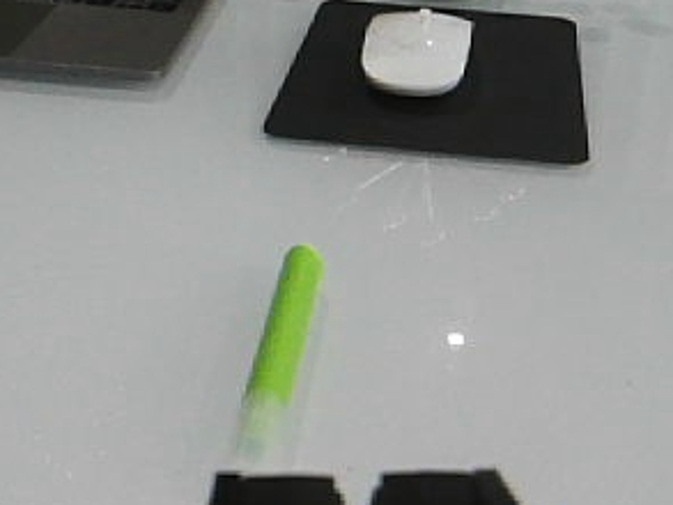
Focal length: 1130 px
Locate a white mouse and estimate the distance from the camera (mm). (x=414, y=51), 612 mm
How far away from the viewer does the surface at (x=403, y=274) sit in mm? around 467 mm
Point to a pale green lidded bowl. I can't tell, because I don't see any pale green lidded bowl.
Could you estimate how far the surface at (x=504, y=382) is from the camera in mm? around 408 mm
